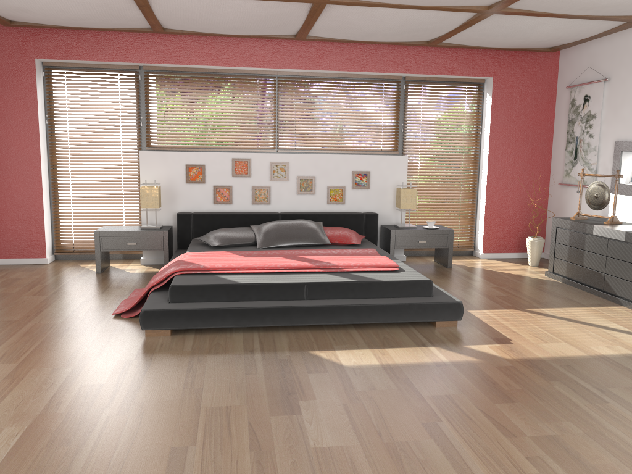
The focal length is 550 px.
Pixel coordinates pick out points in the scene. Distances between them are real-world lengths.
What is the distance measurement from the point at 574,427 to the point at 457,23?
145 inches

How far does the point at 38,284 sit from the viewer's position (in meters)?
4.89

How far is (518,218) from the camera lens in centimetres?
654

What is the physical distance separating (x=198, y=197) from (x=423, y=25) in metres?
2.82

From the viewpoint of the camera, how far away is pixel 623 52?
529 centimetres

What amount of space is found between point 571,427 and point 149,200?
432 centimetres

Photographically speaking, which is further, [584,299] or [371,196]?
[371,196]

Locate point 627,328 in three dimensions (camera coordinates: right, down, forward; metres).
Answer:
(2.23, 0.65, 3.91)

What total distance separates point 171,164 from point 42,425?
3.75m

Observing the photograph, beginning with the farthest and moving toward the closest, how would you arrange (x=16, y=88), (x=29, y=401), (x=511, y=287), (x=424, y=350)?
(x=16, y=88)
(x=511, y=287)
(x=424, y=350)
(x=29, y=401)

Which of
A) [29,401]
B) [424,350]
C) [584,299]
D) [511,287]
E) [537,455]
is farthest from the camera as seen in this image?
[511,287]

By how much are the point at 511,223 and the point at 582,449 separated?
4576 millimetres

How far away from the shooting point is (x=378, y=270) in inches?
164

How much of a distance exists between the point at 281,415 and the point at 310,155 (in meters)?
3.86

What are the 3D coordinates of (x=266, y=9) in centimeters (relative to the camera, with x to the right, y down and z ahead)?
(-40, -185, 446)

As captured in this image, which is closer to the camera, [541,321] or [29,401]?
[29,401]

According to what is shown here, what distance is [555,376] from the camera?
300cm

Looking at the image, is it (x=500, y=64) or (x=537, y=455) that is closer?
(x=537, y=455)

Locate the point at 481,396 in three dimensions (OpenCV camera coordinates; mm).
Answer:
(830, 799, 2741)

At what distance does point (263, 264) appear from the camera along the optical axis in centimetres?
414

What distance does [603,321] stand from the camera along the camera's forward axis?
13.3 feet

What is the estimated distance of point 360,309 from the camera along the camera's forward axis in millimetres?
3717

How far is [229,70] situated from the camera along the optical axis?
234 inches
